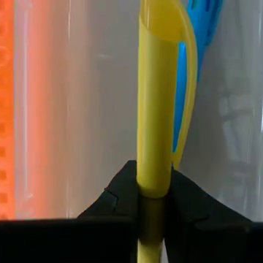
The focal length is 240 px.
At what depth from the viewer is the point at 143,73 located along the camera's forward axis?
6.6 centimetres

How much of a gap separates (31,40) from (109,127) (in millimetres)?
82

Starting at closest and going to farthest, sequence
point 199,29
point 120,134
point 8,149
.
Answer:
point 199,29
point 120,134
point 8,149

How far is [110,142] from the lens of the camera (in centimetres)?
15.0

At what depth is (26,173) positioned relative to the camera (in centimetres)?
16.8

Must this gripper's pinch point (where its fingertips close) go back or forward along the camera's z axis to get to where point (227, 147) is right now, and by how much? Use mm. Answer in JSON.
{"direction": "forward", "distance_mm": 22}

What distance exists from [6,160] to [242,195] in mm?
158

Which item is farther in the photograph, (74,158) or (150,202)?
(74,158)

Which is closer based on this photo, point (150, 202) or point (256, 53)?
point (150, 202)

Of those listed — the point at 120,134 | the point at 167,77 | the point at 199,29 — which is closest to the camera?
the point at 167,77

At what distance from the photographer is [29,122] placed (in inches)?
6.47

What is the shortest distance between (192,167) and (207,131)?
0.022 meters

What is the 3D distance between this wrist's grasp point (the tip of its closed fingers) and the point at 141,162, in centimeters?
3.8

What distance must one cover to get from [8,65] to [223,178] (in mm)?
160

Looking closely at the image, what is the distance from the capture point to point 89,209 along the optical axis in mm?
65

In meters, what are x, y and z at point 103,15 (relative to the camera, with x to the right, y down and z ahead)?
(-0.017, -0.073, 0.148)

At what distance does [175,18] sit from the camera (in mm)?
61

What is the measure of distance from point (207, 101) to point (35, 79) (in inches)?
4.46

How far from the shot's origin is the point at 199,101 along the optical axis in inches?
5.32

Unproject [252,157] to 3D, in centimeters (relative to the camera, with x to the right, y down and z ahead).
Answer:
(6.6, 1.4, 12.9)

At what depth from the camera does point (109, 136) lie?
15.0 centimetres

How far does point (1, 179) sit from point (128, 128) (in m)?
0.104

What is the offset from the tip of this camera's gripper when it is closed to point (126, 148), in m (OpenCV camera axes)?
(-0.013, -0.009, 0.038)

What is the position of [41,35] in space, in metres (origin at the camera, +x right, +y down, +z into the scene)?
(-0.060, -0.065, 0.159)

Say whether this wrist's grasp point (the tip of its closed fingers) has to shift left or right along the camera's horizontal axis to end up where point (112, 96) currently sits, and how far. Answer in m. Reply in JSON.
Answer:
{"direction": "left", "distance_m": 0.021}

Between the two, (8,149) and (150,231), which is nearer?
(150,231)

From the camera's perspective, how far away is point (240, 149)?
130 millimetres
